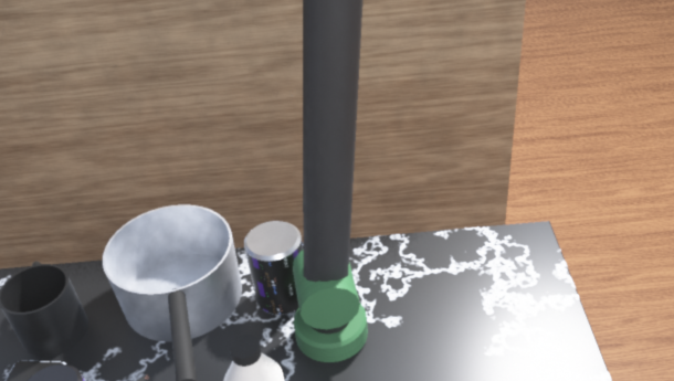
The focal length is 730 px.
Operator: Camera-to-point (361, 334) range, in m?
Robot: About 0.906 meters from the camera.
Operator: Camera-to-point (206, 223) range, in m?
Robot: About 1.034 meters from the camera.
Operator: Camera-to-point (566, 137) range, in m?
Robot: About 2.281 meters from the camera.
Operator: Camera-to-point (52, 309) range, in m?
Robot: About 0.918 meters from the camera.
